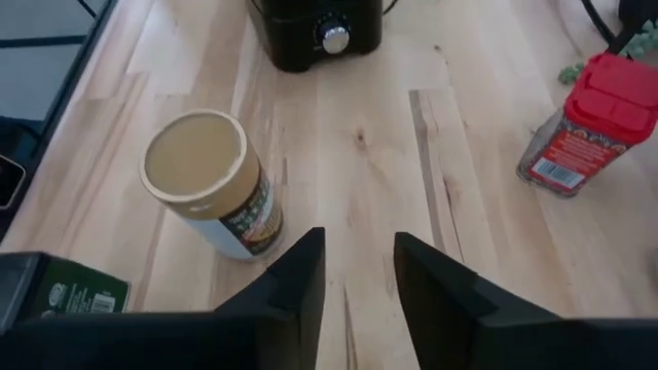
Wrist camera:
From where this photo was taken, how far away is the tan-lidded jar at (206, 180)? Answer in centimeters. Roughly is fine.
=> 17 cm
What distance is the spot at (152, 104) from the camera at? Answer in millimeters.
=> 347 mm
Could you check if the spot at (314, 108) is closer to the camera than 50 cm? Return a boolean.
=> true
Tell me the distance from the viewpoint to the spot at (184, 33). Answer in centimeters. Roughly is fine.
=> 40 cm
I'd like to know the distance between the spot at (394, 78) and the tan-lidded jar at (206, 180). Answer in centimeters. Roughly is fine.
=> 23 cm
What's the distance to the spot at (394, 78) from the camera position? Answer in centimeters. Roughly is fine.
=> 34 cm
